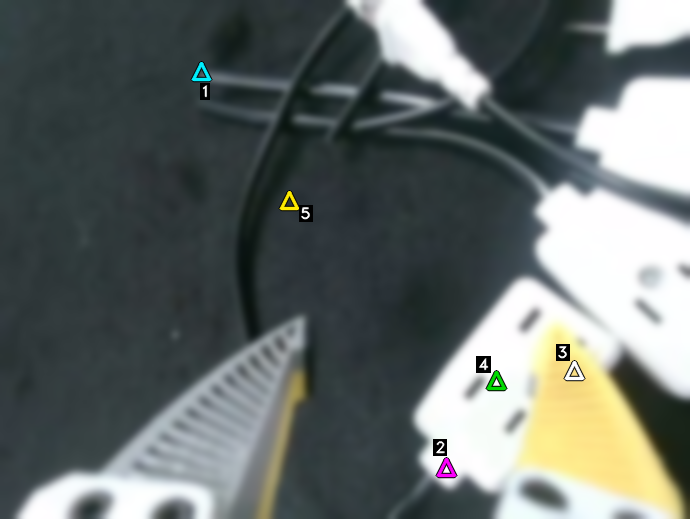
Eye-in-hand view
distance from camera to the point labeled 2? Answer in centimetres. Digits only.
13.6
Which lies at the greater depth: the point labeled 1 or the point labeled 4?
point labeled 1
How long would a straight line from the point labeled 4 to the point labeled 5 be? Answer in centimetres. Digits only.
9.1
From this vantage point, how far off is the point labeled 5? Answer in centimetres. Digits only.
17.7
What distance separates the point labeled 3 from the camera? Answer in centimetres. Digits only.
11.2
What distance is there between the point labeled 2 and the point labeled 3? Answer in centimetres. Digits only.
4.6
